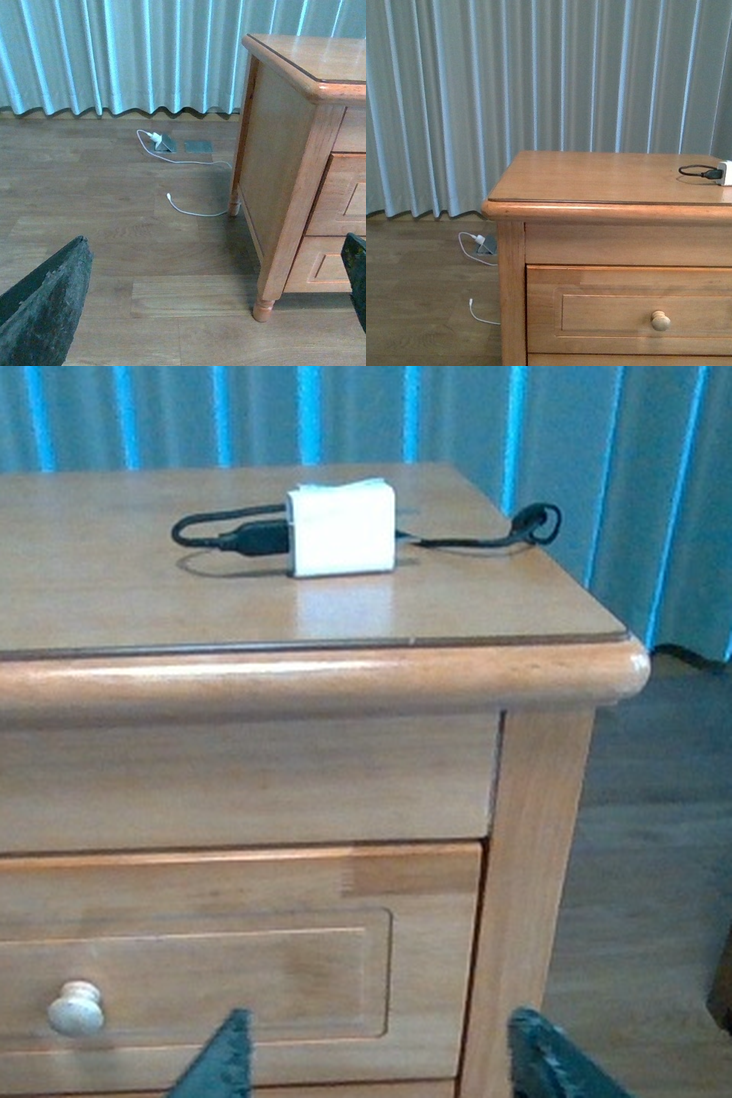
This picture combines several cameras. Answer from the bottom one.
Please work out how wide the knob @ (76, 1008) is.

approximately 2.4 centimeters

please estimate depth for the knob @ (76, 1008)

approximately 39.1 centimeters

